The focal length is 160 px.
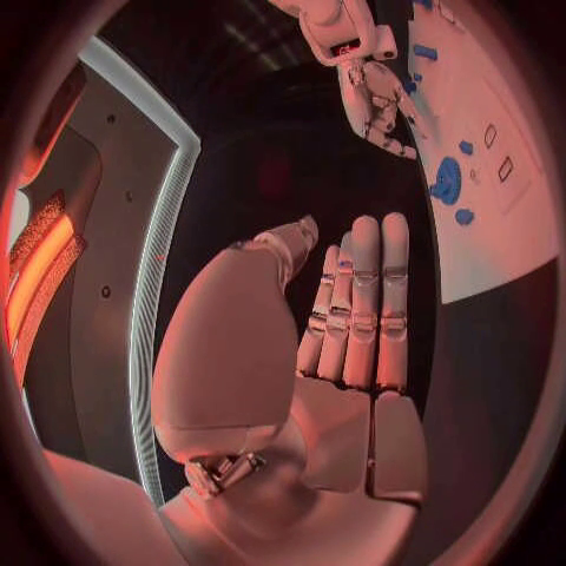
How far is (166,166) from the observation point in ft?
3.650

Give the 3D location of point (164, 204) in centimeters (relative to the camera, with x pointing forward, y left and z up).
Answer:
(109.3, 105.0, 55.0)

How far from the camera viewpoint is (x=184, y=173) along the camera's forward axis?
4.097 feet

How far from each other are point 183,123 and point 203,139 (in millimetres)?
307

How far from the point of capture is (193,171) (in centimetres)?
128.3

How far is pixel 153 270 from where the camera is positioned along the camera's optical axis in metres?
0.994

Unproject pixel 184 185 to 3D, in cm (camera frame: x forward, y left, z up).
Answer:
(124.6, 96.3, 75.0)

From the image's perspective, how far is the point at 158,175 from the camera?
1051 millimetres

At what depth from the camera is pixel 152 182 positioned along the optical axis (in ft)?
3.306

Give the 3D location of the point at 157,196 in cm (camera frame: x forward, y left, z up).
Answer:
(104.6, 110.9, 60.6)

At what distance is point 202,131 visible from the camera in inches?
54.05

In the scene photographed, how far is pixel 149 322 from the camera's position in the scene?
91.8 cm

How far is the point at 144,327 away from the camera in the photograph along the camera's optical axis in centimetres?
88.4
